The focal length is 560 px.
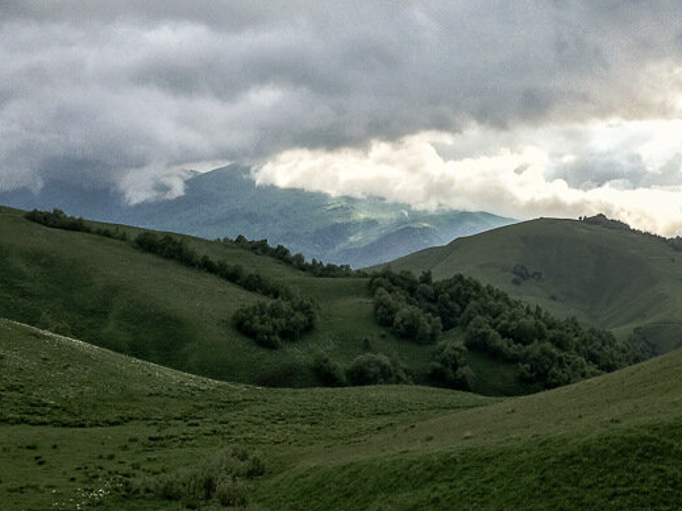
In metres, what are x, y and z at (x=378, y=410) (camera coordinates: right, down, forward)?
(4.87, 19.26, 67.59)

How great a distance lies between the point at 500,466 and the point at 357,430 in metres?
30.4

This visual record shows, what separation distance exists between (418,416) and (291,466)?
26567mm

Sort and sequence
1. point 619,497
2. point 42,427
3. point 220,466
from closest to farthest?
point 619,497
point 220,466
point 42,427

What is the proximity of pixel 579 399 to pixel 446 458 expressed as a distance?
16.5m

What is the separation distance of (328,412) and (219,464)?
27257 millimetres

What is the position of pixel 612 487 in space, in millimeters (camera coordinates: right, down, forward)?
(10558, 9060, 20322)

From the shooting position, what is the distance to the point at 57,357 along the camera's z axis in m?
63.9

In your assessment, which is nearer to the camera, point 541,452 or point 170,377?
point 541,452

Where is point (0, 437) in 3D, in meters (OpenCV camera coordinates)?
(-23.29, 12.81, 40.54)

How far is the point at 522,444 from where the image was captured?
26.8m

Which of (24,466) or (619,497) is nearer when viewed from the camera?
(619,497)

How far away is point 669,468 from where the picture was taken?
20.1 m

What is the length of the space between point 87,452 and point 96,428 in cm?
861

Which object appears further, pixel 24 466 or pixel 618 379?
pixel 618 379

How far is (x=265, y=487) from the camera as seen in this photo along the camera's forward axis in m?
34.5

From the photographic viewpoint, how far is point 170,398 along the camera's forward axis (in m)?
63.6

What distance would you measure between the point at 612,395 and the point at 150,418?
41544 millimetres

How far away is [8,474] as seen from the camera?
33.0 metres

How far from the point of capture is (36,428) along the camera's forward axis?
45.3m

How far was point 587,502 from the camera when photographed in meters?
20.0

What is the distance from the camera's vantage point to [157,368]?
3017 inches

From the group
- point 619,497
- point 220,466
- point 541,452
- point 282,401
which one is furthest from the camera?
point 282,401
